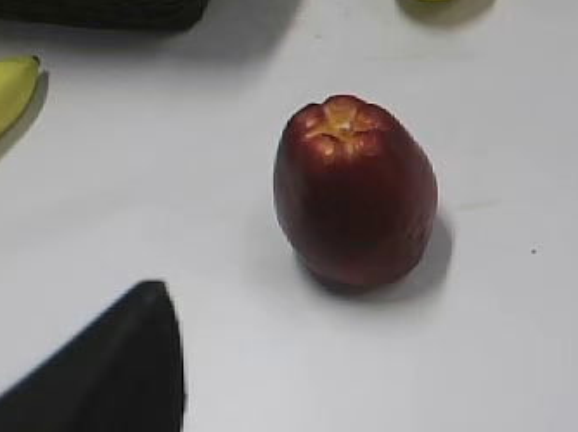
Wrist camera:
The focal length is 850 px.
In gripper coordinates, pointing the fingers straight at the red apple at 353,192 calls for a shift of 15 mm to the left and 76 mm down.
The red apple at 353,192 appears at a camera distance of 340 mm.
